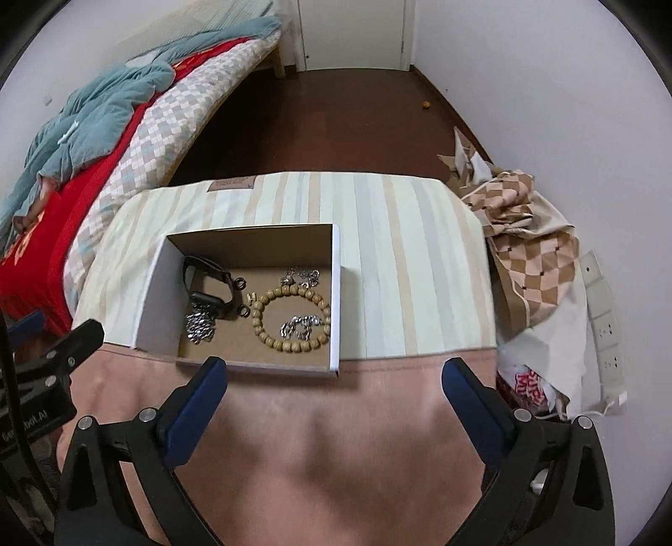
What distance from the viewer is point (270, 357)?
23.6 cm

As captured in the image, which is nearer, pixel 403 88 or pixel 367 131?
pixel 367 131

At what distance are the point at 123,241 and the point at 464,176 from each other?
0.858m

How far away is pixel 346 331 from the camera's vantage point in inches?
9.69

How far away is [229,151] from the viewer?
1.080 meters

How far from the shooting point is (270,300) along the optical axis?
0.854ft

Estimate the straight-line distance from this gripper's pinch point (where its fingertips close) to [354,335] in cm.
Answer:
11.7

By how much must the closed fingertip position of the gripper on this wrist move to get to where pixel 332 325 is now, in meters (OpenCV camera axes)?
(-0.002, -0.009, 0.047)

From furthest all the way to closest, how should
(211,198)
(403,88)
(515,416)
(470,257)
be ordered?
(403,88)
(211,198)
(470,257)
(515,416)

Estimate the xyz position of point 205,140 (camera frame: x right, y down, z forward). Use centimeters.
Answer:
(-72.2, -80.9, 115.2)

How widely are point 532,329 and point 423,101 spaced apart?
4.960ft

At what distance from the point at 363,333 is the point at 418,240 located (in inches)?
4.92

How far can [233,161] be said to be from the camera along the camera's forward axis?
1043 millimetres

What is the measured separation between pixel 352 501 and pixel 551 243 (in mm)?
688

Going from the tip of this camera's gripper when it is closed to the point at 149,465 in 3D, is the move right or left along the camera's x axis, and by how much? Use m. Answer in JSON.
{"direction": "left", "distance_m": 0.050}

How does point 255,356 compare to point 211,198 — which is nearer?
point 255,356

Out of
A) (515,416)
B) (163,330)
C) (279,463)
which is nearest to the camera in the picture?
(515,416)

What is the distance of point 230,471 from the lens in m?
0.187

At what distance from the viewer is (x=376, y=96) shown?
1.303 meters

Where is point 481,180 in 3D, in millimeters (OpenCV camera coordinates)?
(450, -322, 656)

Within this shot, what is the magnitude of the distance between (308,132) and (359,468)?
4.308ft

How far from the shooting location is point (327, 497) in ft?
0.581

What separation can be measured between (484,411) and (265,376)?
201mm

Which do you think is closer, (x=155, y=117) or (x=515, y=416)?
(x=515, y=416)

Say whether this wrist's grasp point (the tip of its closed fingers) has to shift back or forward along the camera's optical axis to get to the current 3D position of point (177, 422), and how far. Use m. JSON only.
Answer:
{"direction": "back", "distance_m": 0.066}

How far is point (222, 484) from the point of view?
0.180 meters

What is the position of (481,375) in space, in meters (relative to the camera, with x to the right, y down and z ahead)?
(0.149, 0.091, 0.220)
